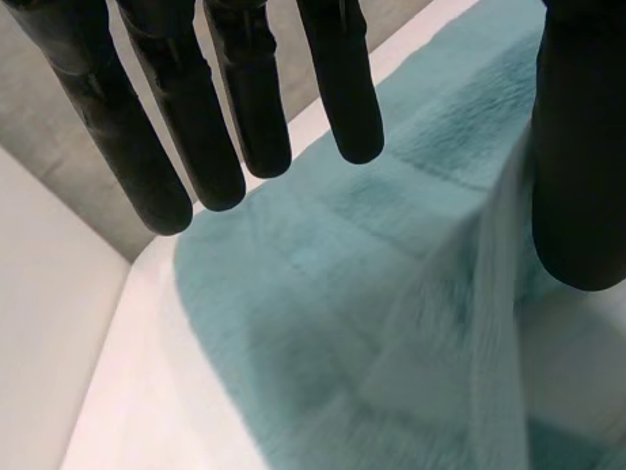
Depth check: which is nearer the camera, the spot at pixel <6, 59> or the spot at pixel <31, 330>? The spot at pixel <31, 330>
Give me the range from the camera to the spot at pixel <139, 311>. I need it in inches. Roughly 18.3 inches
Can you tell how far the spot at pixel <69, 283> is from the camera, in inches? Roughly 19.9 inches
